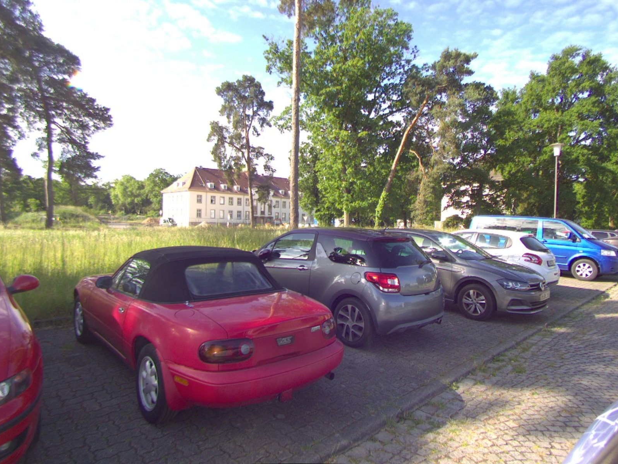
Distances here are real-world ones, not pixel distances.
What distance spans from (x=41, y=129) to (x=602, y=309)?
143 feet

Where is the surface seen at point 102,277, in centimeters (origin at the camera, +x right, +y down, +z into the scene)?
(-209, 45, 386)

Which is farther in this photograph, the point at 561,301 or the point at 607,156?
the point at 607,156

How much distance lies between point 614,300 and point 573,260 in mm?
4079

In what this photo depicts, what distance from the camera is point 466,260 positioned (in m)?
6.84

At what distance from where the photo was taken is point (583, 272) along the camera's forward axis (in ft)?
40.4

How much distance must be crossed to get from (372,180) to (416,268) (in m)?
42.1

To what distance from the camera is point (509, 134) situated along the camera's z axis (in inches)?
2288

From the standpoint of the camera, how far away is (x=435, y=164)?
43756mm

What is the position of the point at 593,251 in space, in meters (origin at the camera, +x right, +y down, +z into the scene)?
(8.89, 0.59, 12.16)

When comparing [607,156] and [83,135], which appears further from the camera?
[607,156]

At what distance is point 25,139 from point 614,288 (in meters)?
48.8

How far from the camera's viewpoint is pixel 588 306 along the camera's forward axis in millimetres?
7966

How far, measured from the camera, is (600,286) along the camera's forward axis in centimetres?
1071

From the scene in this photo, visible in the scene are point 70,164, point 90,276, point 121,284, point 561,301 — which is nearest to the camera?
point 121,284

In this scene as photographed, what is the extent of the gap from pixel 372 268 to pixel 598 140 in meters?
70.1

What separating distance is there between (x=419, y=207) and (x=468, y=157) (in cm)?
1477

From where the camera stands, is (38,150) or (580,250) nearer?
(580,250)

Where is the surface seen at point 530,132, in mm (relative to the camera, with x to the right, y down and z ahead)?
(35084, -15180, 61218)

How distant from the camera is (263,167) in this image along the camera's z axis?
5582 cm

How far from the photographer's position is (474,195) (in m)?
49.4

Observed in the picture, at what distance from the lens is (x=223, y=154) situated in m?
54.6

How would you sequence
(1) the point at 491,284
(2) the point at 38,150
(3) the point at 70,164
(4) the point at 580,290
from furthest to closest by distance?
(3) the point at 70,164
(2) the point at 38,150
(4) the point at 580,290
(1) the point at 491,284
